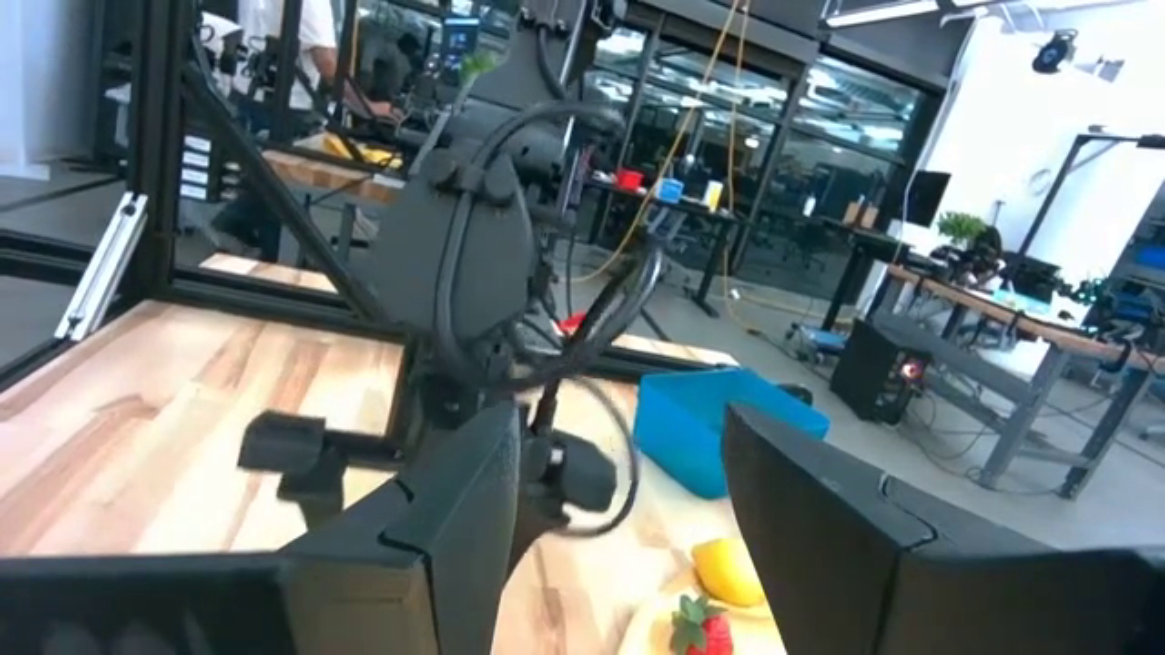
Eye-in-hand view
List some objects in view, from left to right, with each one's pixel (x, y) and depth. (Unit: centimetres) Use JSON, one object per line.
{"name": "wooden workbench", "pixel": [128, 441], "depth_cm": 39.0}
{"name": "wooden workbench", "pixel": [293, 168], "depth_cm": 152.6}
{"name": "blue plastic bin", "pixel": [679, 417], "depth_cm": 53.7}
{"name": "yellow lemon", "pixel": [725, 568], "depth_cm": 40.6}
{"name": "black computer tower", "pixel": [876, 375], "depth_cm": 343.6}
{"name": "black computer monitor", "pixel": [929, 188], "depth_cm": 359.3}
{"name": "black computer monitor", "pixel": [1036, 279], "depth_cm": 303.9}

